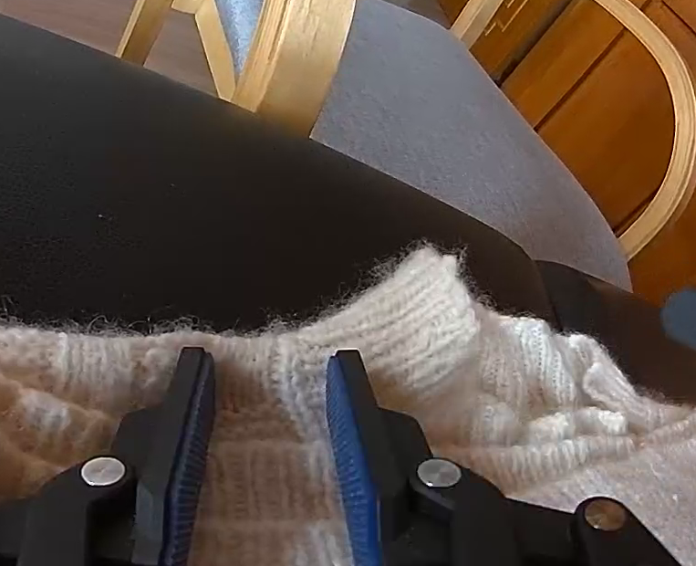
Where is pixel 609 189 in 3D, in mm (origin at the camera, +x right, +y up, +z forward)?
(607, 196, 1183)

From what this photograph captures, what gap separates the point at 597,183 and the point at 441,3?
1.525 metres

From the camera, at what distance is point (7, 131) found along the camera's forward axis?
0.140 metres

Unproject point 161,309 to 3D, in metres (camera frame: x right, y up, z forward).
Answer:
(-0.047, -0.007, 0.138)

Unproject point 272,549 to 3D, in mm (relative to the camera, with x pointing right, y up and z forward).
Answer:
(-12, -50, 96)

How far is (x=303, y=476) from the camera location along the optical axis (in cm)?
11.1

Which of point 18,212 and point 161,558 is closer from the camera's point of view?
point 161,558

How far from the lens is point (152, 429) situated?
87mm

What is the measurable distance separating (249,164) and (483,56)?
1.987 m

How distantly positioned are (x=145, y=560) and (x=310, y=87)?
0.713 feet

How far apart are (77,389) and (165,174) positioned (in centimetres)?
8.7

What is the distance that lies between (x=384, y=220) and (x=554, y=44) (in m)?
1.453

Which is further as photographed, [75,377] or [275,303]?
[275,303]

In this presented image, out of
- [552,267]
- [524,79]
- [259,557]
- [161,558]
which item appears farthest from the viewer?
[524,79]

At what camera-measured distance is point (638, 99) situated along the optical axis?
1124 mm

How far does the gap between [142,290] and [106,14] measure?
1186 millimetres

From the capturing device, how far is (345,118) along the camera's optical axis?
1.307 feet

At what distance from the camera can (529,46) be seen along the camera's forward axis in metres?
1.652

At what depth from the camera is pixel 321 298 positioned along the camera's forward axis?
0.563ft

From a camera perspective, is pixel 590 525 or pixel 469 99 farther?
pixel 469 99

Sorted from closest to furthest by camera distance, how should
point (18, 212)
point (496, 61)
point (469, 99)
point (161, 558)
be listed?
point (161, 558)
point (18, 212)
point (469, 99)
point (496, 61)

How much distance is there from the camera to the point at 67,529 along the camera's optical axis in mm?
61

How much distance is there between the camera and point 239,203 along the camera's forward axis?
17.7 cm
